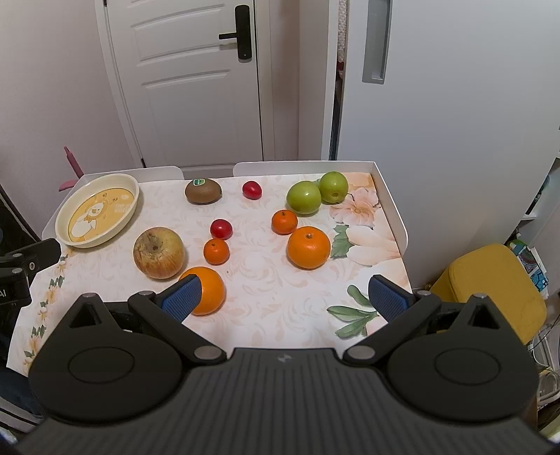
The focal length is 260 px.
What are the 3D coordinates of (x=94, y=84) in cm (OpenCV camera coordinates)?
(-92.3, -65.4, 89.6)

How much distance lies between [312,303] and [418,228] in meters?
0.56

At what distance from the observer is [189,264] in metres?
0.35

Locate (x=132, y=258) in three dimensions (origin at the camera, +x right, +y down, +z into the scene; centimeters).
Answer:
(-23.5, 6.2, 35.4)

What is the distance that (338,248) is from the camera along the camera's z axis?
1.205ft

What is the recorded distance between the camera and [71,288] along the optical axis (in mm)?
304

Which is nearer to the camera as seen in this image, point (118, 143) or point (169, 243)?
point (169, 243)

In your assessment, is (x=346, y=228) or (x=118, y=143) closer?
(x=346, y=228)

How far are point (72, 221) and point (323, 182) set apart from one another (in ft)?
1.62

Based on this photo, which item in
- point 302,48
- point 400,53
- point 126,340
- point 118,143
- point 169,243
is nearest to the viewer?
point 126,340

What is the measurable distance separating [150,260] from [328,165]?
337 millimetres

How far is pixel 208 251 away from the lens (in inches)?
13.25

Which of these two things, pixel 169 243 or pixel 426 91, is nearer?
pixel 169 243

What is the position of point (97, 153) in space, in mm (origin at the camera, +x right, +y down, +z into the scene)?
(-922, -320, 1023)

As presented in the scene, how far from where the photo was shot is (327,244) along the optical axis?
0.33m

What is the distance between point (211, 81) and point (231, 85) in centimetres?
10.4

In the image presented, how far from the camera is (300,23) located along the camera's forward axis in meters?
0.77

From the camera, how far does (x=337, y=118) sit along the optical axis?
483 millimetres

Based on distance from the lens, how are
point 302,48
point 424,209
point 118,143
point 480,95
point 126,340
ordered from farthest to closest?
1. point 118,143
2. point 302,48
3. point 424,209
4. point 480,95
5. point 126,340

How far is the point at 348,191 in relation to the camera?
0.42 metres

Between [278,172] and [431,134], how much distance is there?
355 mm

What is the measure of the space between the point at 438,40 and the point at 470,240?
735 mm

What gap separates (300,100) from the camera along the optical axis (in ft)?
3.49
